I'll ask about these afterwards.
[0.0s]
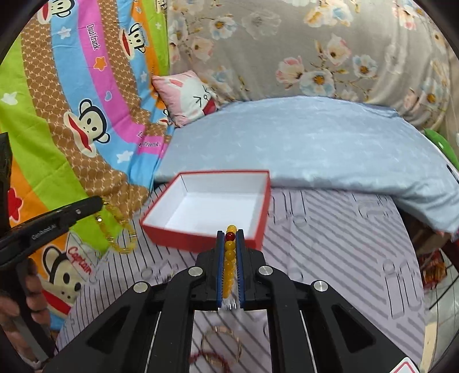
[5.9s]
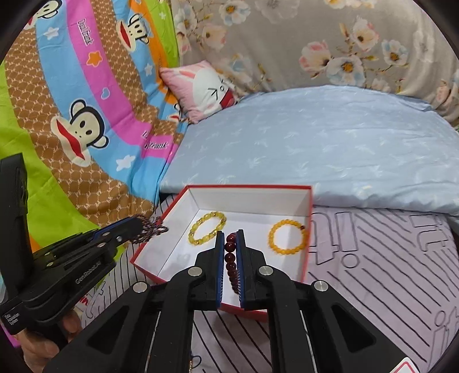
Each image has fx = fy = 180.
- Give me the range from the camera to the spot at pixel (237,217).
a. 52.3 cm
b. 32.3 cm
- b
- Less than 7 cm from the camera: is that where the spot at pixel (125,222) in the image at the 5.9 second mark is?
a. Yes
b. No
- b
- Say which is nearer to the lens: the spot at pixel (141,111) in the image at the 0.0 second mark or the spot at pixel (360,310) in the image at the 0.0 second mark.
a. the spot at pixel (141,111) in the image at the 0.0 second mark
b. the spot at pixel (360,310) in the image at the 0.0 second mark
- b
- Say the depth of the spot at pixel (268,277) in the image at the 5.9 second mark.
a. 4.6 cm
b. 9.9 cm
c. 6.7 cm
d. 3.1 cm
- c
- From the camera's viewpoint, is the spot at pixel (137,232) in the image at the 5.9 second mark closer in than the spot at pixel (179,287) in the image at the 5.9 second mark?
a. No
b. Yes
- a
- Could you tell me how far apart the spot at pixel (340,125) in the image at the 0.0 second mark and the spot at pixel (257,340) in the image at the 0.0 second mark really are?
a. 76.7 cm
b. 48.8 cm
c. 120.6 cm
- a
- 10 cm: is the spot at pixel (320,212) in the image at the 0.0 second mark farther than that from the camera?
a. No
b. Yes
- b
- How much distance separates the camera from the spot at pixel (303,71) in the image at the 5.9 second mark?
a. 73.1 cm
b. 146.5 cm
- a
